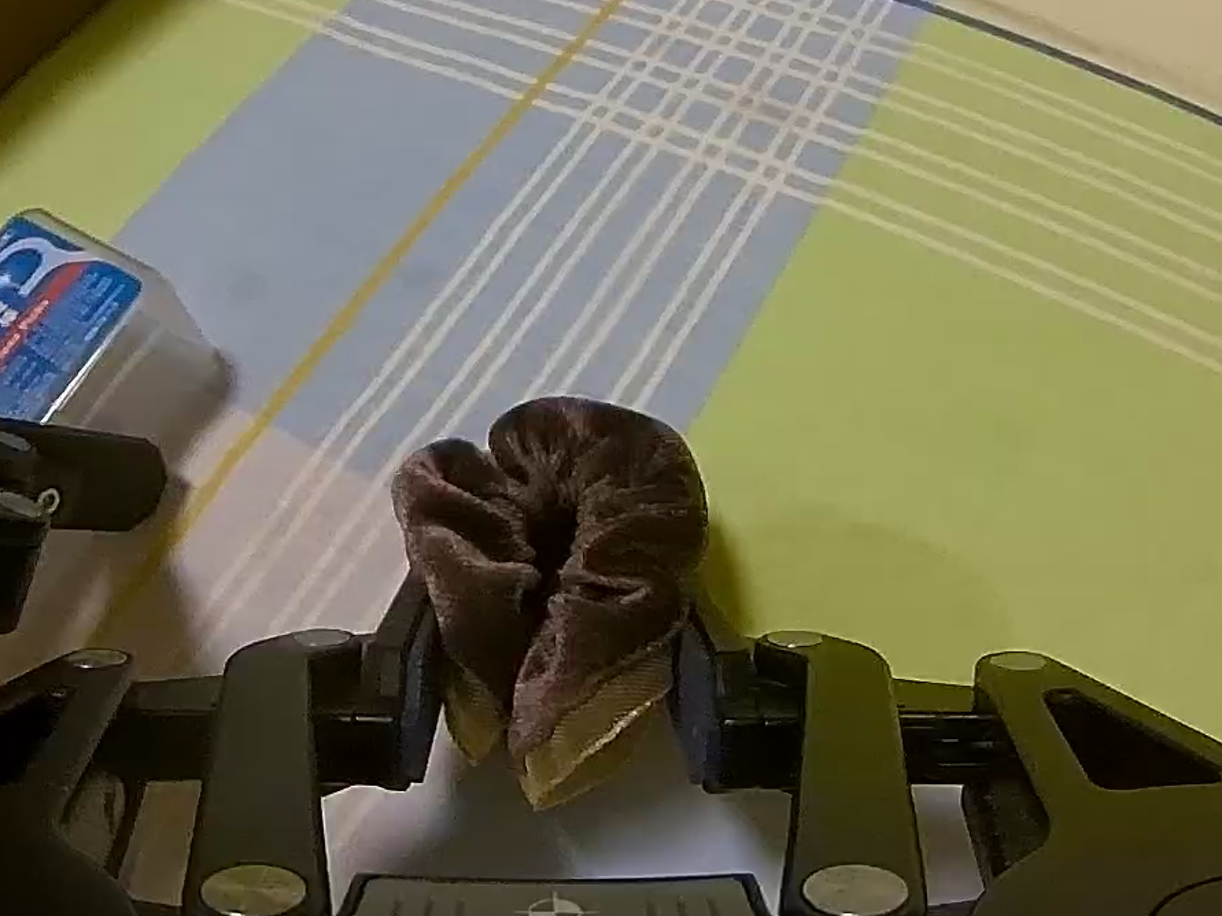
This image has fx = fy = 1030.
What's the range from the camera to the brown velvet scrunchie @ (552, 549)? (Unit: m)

roughly 0.126 m

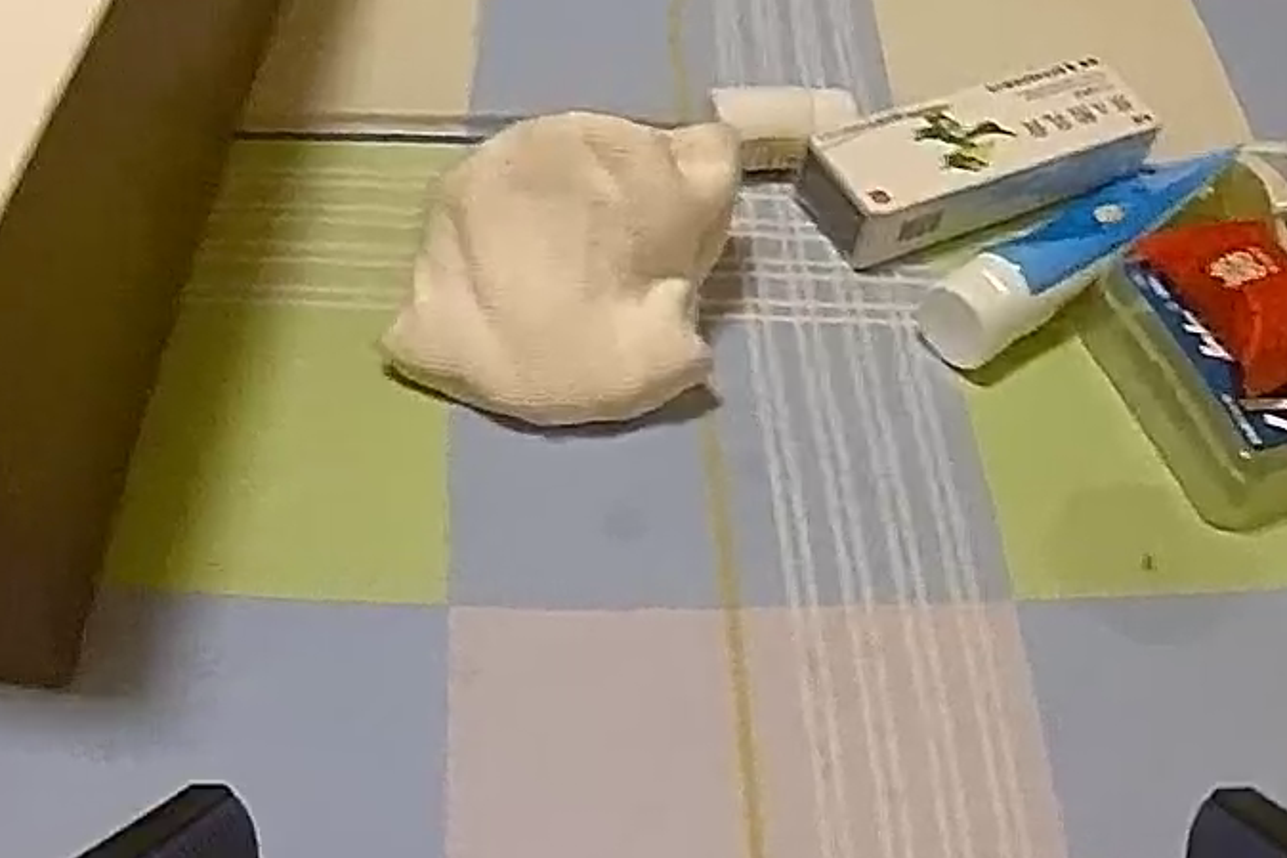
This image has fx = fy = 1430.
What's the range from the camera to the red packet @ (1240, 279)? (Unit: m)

roughly 0.374 m

